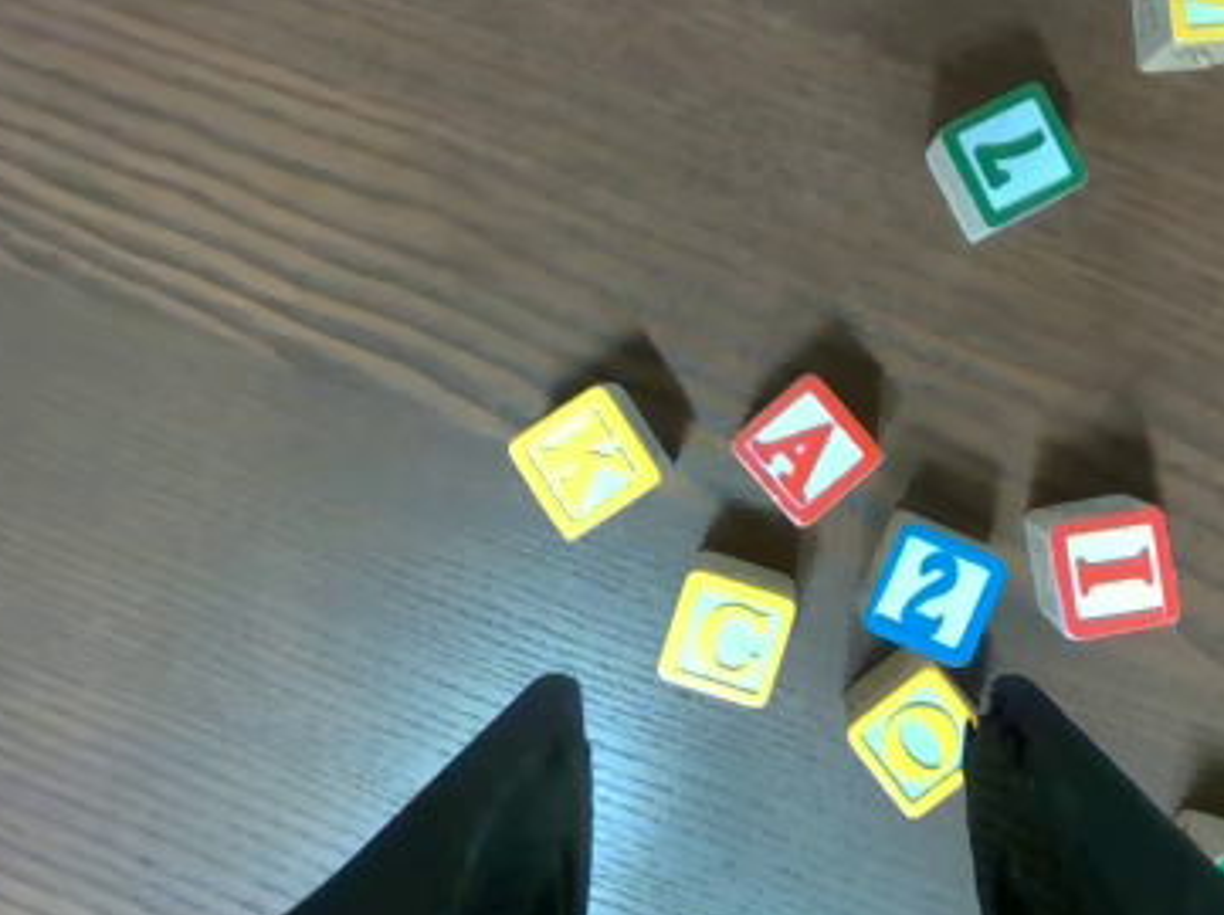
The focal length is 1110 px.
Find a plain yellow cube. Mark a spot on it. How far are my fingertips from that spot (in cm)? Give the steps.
Where the fingertips would meet: at (758, 740), depth ~ 9.5 cm
Plain yellow cube: at (910, 709), depth ~ 28.4 cm
Ahead = object depth - fingertip depth = 28.4 - 9.5 = 18.9 cm
Right of the fingertips ~ 3.7 cm
Down from the fingertips ~ 5.9 cm
Straight-line distance = sqrt(ahead**2 + right**2 + down**2) = sqrt(18.9**2 + 3.7**2 + 5.9**2) = 20.1 cm
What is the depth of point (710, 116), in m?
0.317
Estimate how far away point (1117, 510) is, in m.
0.289
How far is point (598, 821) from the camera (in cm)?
31.4
